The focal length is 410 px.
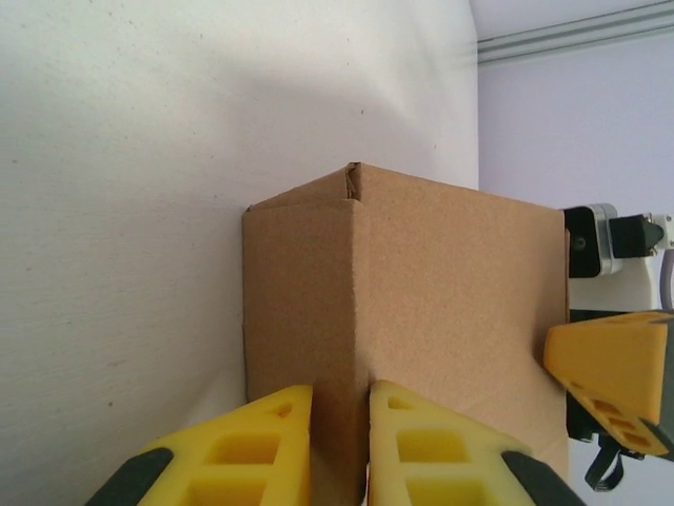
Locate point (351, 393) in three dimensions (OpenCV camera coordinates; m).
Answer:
(0.003, 0.027, 0.081)

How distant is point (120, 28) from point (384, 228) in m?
0.065

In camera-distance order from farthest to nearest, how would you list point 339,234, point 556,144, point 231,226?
point 556,144
point 231,226
point 339,234

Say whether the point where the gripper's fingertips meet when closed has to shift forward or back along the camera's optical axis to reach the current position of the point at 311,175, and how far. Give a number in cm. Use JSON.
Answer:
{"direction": "forward", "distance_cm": 5.3}

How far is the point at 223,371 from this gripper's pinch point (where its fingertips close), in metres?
0.032

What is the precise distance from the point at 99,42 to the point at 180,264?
0.145 feet

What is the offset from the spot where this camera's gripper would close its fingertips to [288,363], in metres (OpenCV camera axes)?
(-0.012, -0.010, 0.001)

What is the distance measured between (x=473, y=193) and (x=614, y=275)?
6.11 inches

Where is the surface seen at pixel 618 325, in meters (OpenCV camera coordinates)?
(0.112, 0.028, 0.161)

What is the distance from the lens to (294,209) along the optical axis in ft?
0.302

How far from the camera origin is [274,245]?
97mm

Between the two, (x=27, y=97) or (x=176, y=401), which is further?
(x=176, y=401)

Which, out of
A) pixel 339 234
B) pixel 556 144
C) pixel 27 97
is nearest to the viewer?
pixel 27 97

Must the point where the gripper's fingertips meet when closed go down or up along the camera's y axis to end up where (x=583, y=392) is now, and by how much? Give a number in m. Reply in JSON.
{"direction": "down", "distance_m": 0.021}

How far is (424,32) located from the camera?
1.016 feet

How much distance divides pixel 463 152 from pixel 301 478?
503 mm

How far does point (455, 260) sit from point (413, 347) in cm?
3.0

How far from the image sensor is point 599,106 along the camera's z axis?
639 mm

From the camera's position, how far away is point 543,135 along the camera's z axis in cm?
67.1

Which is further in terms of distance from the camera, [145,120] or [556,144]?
[556,144]

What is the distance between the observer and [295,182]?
0.135m

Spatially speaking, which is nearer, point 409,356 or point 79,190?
point 79,190

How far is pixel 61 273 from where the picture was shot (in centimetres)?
6.7

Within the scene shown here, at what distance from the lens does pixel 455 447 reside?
0.069 m

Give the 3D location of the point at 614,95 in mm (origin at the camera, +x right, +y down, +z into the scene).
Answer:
(434, -243, 631)

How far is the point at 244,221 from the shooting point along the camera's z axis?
108mm

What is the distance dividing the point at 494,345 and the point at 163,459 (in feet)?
0.361
